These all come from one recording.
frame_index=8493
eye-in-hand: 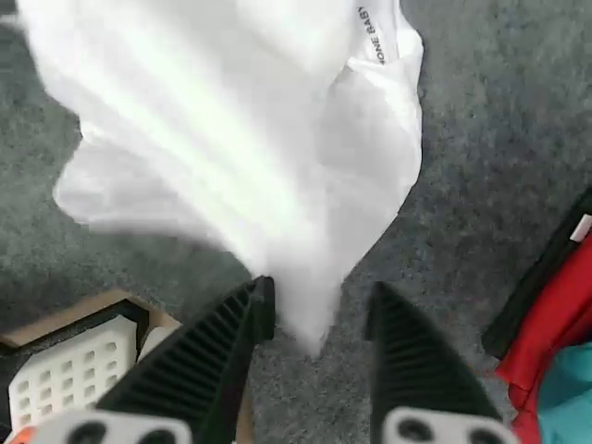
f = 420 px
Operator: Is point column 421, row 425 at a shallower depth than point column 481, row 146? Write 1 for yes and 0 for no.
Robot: 1
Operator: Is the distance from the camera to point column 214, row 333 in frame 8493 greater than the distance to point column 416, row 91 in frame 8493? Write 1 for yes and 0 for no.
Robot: 0
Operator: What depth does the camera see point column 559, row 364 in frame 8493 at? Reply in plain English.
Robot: It's roughly 181 mm from the lens.
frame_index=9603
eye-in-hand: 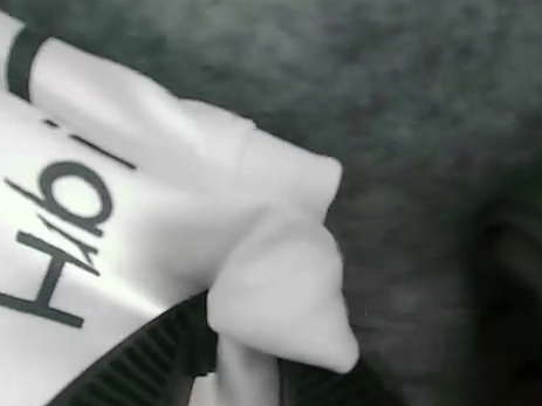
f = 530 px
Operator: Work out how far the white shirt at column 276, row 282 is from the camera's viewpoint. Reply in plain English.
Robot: Roughly 103 mm.
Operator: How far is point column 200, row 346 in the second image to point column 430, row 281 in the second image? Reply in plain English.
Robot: 52 mm
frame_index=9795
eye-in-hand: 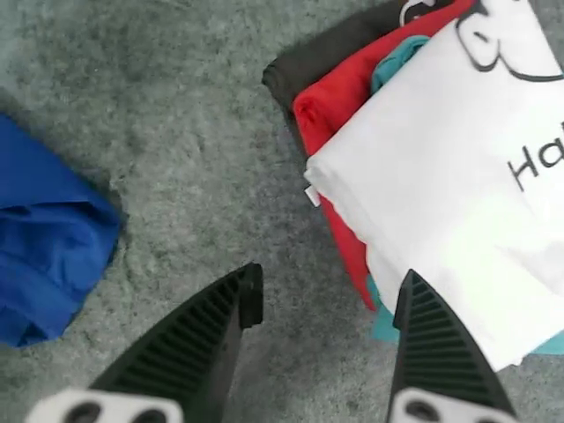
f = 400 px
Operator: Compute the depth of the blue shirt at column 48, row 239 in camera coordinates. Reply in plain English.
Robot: Maybe 248 mm.
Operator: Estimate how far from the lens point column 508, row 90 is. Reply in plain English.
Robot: Point column 508, row 90 sits about 187 mm away.
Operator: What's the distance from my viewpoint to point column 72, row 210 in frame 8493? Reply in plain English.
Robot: Looks like 187 mm.
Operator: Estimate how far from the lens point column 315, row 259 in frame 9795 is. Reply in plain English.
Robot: Roughly 275 mm from the viewpoint.
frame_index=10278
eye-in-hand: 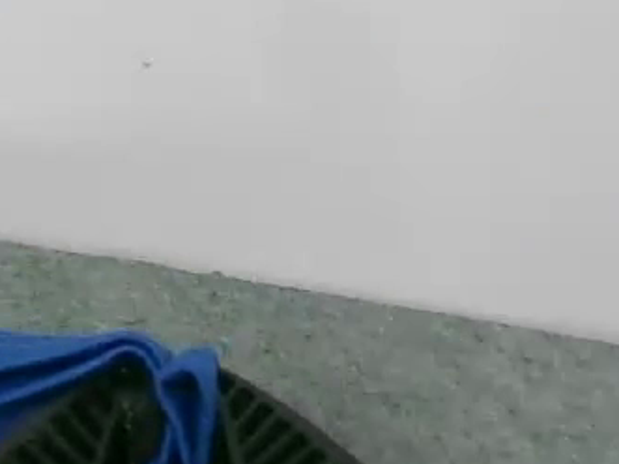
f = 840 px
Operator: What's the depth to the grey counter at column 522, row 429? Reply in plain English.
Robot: That's 479 mm.
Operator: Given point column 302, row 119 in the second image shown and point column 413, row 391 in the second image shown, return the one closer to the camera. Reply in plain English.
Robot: Point column 302, row 119 in the second image shown, it seems.
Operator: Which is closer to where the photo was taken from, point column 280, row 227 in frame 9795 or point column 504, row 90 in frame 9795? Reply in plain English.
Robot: point column 504, row 90 in frame 9795
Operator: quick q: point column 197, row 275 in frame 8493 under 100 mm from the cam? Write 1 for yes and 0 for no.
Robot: 0
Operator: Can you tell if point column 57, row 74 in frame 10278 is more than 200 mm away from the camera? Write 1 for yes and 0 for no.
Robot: 1
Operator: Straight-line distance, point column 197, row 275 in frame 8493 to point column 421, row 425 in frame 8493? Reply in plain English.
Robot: 146 mm
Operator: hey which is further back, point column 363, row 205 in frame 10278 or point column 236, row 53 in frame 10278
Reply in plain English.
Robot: Point column 363, row 205 in frame 10278 is more distant.
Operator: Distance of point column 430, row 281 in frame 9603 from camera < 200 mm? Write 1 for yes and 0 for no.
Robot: 1
